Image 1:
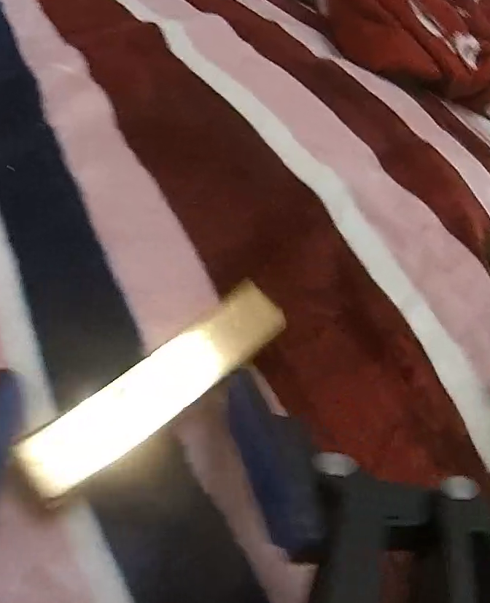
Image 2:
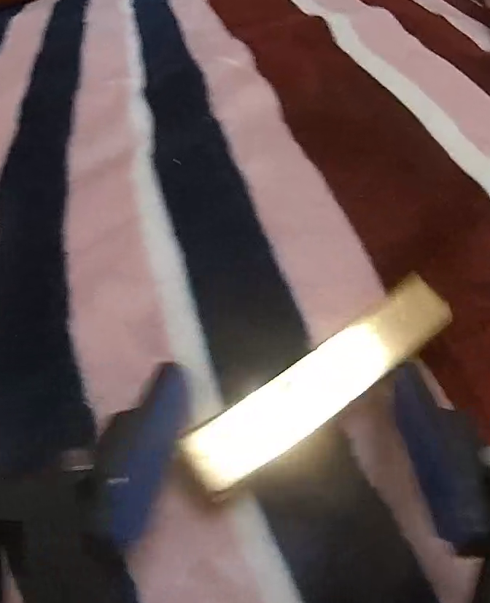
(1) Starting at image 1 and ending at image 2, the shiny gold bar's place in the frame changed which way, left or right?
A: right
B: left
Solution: A
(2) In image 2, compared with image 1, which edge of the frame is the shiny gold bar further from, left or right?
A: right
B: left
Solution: B
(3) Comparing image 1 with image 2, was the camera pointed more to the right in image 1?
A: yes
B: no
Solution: A
